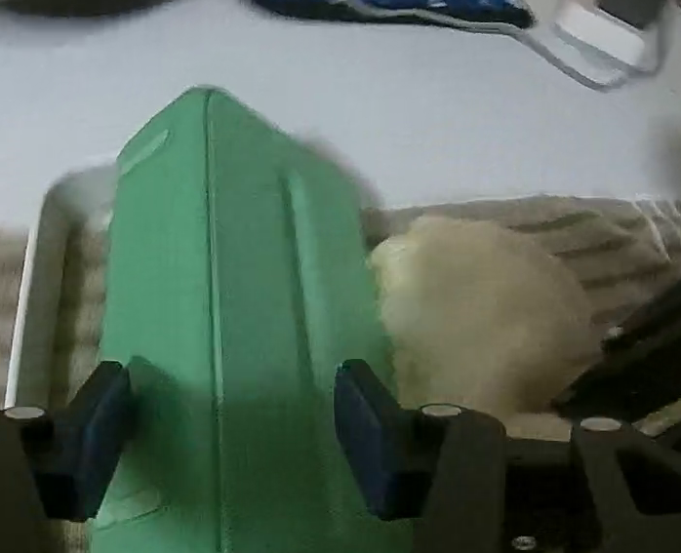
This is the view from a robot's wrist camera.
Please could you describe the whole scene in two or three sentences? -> A large green box-like object stands out in front of a dark gripper, with a soft cream-coloured item to its right. Beneath them is a brownish ribbed cloth, and a white-rimmed object shows at the left. Behind is a white surface with a dark blue item and a grey cable near the top.
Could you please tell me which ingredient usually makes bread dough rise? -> Yeast
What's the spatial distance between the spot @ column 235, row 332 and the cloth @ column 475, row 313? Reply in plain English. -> The straight-line distance between the spot @ column 235, row 332 and the cloth @ column 475, row 313 is 7.5 cm.
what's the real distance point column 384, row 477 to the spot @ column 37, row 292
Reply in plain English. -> The estimated distance from the spot @ column 37, row 292 to point column 384, row 477 is 17.0 cm.
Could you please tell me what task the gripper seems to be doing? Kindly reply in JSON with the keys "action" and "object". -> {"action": "grasping or handling", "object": "green box-like object"}
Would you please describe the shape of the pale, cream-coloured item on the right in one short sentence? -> It is a soft, rounded lump with an uneven outline.
